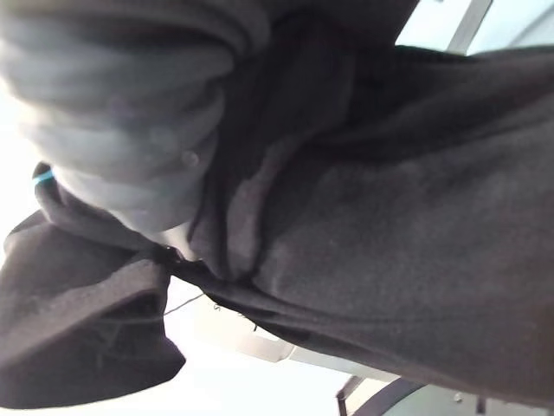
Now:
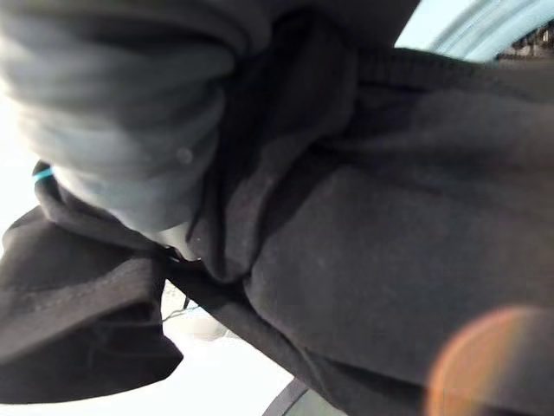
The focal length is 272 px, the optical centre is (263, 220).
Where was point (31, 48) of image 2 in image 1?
on the gripper
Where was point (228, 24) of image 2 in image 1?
on the gripper
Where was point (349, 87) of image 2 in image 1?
on the gripper
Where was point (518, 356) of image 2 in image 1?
out of view
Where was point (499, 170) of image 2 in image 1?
out of view
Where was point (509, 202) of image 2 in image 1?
out of view
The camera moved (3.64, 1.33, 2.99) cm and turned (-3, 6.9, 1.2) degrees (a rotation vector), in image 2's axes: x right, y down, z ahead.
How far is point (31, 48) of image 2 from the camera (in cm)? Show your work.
Match in image 1: it moves with the camera, so can't triangulate
Estimated depth ≈ 5.2 cm
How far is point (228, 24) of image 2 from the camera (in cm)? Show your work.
Match in image 1: it moves with the camera, so can't triangulate
Estimated depth ≈ 5.8 cm
